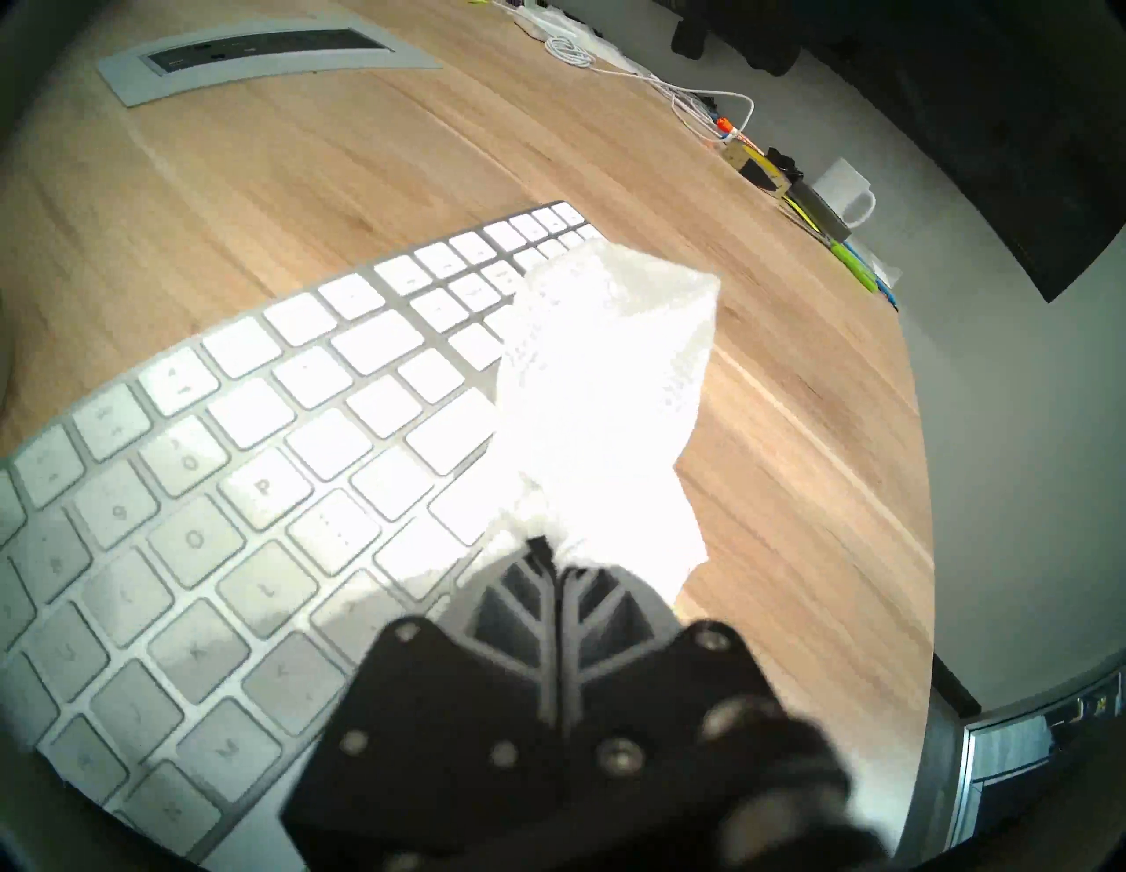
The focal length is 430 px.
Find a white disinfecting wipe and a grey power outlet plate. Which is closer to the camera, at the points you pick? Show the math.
White disinfecting wipe: at (602, 390), depth ≈ 12.9 cm
Grey power outlet plate: at (269, 55), depth ≈ 21.1 cm
Comparison: 12.9 < 21.1
Closer: white disinfecting wipe
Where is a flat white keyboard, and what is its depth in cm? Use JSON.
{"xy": [273, 462], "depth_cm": 9.7}
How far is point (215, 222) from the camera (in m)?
0.133
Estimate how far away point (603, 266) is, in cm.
13.5
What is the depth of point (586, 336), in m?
0.130
